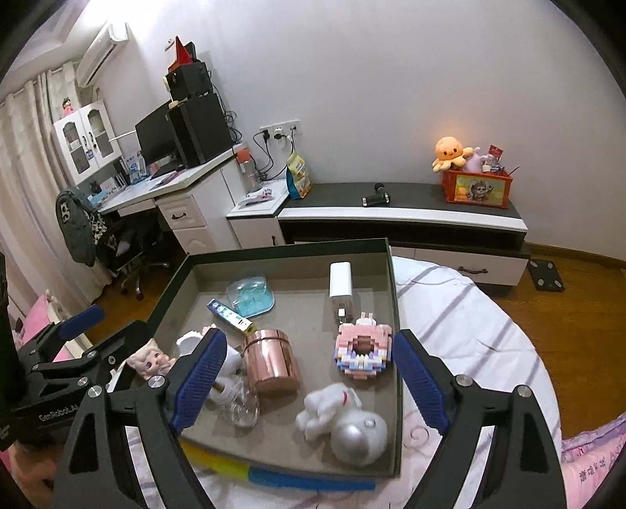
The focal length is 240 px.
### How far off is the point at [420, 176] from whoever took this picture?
111.5cm

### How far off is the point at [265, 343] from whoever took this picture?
20.8cm

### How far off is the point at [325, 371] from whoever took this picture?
22.1cm

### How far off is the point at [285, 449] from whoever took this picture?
16.8cm

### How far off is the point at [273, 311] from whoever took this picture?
29.3cm

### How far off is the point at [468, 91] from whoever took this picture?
70.6cm

